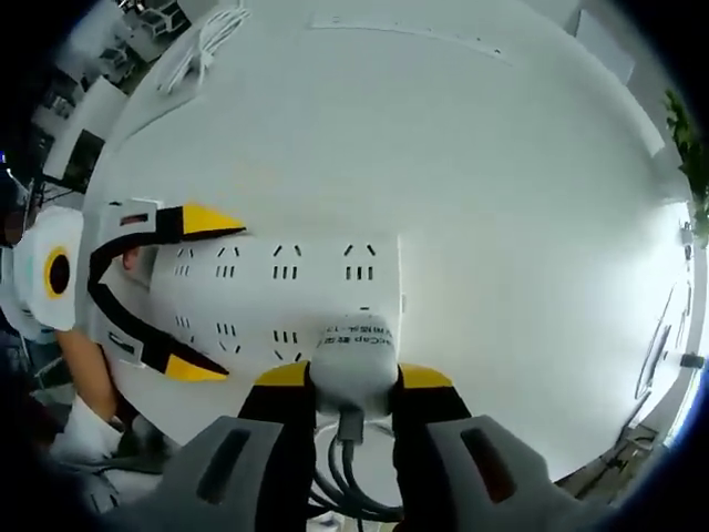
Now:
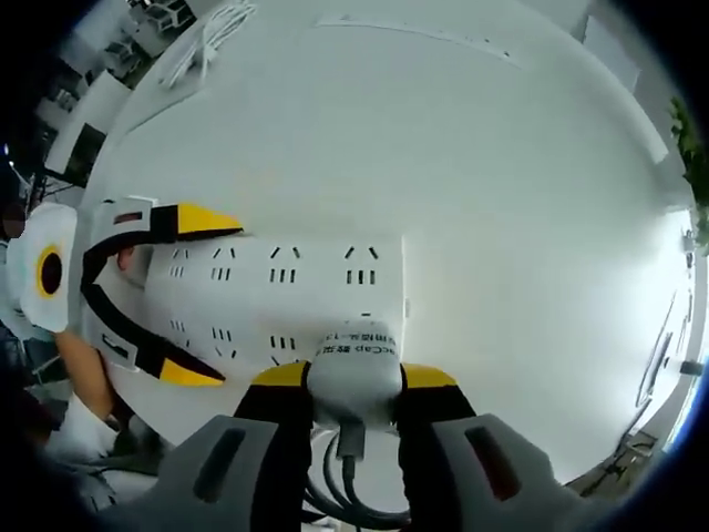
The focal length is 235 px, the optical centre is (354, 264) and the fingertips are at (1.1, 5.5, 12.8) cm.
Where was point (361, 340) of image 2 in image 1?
[360, 332]
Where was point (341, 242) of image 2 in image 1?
[340, 240]
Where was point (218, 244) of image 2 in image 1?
[222, 243]
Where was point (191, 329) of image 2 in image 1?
[195, 325]
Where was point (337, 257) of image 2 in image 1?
[336, 254]
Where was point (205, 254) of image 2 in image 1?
[209, 253]
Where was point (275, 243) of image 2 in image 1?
[277, 241]
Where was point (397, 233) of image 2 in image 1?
[394, 231]
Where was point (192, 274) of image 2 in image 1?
[197, 272]
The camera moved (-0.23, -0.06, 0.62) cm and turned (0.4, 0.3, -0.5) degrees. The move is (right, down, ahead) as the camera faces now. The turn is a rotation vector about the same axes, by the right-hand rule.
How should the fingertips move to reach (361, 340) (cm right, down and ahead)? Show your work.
Same point in image 1: (360, 332)
Lens distortion: small
Corrected for the turn = (360, 332) rotated by (-0.4, -0.3, 0.5) degrees = (358, 334)
Shift in y = 334 - 340 = -6 px, too small to triangulate
Depth ≈ 10.6 cm
Right of the camera ≈ 0.3 cm
Down from the camera ≈ 3.6 cm
Offset = (right, down, depth) - fingertips = (0.3, 3.6, 10.6) - (1.1, 5.5, 12.8) = (-0.8, -1.9, -2.2) cm
Would the fingertips close on that exact spot? no
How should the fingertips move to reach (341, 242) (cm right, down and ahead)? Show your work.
Same point in image 1: (340, 240)
Lens distortion: small
Corrected for the turn = (340, 240) rotated by (-0.4, -0.3, 0.5) degrees = (339, 242)
Shift in x = 339 - 341 = -2 px, too small to triangulate
Depth ≈ 13.9 cm
Right of the camera = (x - centre x) * depth / focal length = (341 - 354) * 13.9 / 235 = -0.8 cm
Down from the camera = (y - centre y) * depth / focal length = (242 - 264) * 13.9 / 235 = -1.3 cm
Offset = (right, down, depth) - fingertips = (-0.8, -1.3, 13.9) - (1.1, 5.5, 12.8) = (-1.9, -6.8, 1.1) cm
Would the fingertips close on that exact spot? no
